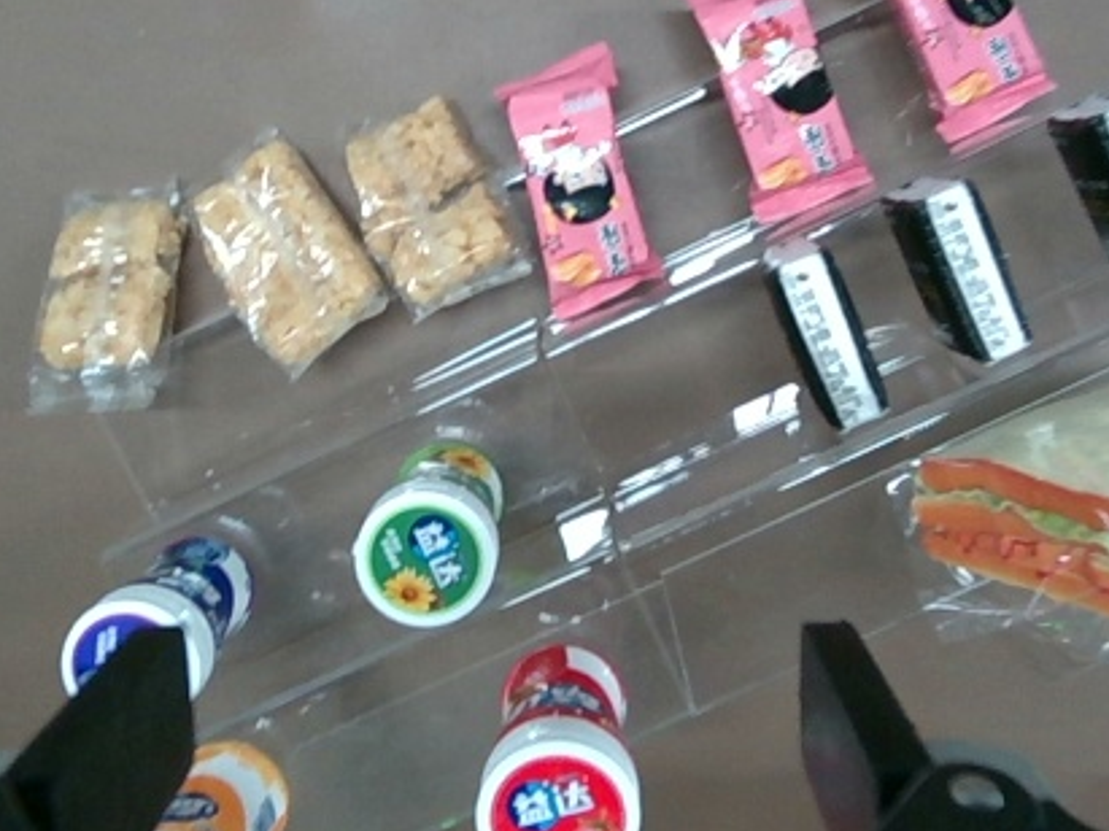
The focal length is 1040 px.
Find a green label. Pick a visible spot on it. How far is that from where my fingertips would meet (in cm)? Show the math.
Where the fingertips would meet: pixel (505, 633), depth ≈ 15.5 cm
Green label: pixel (424, 551), depth ≈ 40.8 cm
Ahead = object depth - fingertip depth = 40.8 - 15.5 = 25.3 cm
Right of the fingertips ≈ -4.7 cm
Down from the fingertips ≈ 5.5 cm
Distance = sqrt(ahead^2 + right^2 + down^2) = sqrt(25.3^2 + (-4.7)^2 + 5.5^2) = 26.3 cm
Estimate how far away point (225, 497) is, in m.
0.575
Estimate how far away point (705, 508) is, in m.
0.572
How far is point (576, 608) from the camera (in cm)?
57.8
